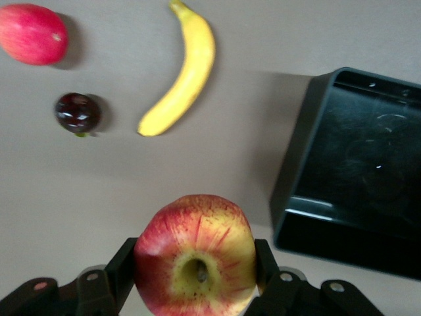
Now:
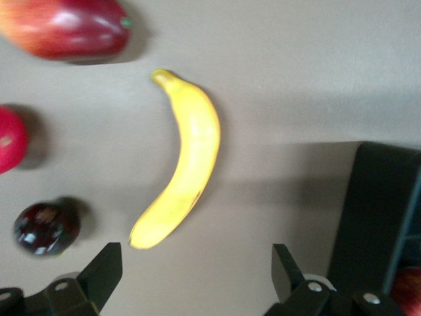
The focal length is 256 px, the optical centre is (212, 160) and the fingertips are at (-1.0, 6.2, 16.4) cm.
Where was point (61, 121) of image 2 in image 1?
[94, 33]
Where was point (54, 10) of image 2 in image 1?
out of view
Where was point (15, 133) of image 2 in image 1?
[62, 35]
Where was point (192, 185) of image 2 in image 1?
[189, 90]
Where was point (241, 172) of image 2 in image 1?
[225, 88]
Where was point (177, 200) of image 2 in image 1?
[177, 101]
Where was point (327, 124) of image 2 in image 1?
[291, 59]
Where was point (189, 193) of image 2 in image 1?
[186, 96]
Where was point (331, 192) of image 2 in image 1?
[286, 113]
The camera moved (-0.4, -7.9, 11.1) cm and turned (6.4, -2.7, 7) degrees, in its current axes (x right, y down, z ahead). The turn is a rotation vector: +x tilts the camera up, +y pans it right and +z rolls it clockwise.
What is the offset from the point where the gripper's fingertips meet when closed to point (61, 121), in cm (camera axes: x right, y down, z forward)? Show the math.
In image 1: (94, 33)
Lens distortion: small
Without the rotation = (94, 33) rotated by (-6.4, 2.7, -7) degrees = (101, 82)
Disparity in x = 101 - 61 = 40 px
Pixels from centre = 101 - 212 = -111 px
Depth = (focal length × move right - pixels from centre × move ahead) / disparity = (256 × (-0.4) - (-111) × 11.1) / 40 = (-102.4 - (-1232.1)) / 40 = 1129.7 / 40 = 28.2 cm
Right of the camera ≈ -16.8 cm
Down from the camera ≈ -4.4 cm
Offset = (right, down, depth) - fingertips = (-16.8, -4.4, 28.2) - (-1.0, 6.2, 16.4) = (-15.8, -10.6, 11.8) cm
Would the fingertips close on that exact spot? no
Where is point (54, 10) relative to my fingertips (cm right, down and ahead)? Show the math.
In image 1: out of view, so can't triangulate
Estimated depth ≈ 19.9 cm
Right of the camera ≈ -12.4 cm
Down from the camera ≈ -11.8 cm
Offset = (right, down, depth) - fingertips = (-12.4, -11.8, 19.9) - (-1.0, 6.2, 16.4) = (-11.4, -18.0, 3.5) cm
Would the fingertips close on that exact spot? no
